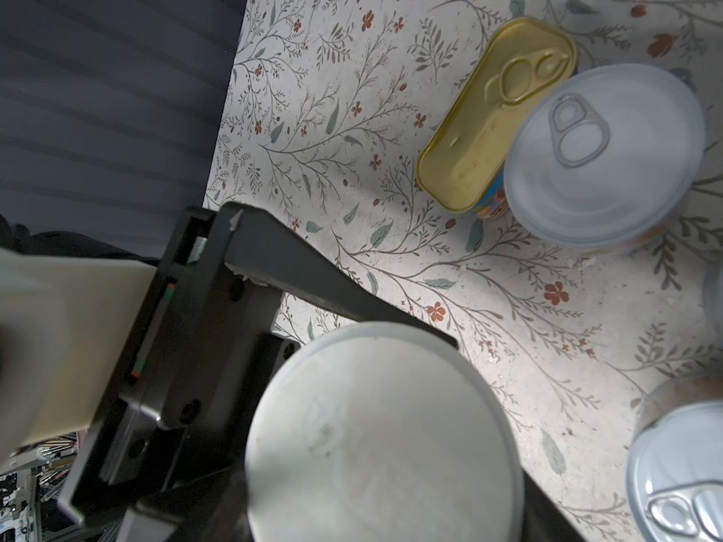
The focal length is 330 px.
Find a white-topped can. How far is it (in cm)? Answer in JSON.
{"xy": [604, 159], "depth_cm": 14.5}
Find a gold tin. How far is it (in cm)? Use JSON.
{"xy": [529, 57], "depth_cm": 17.6}
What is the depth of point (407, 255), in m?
0.286
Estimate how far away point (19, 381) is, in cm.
6.6
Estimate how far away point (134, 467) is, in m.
0.106
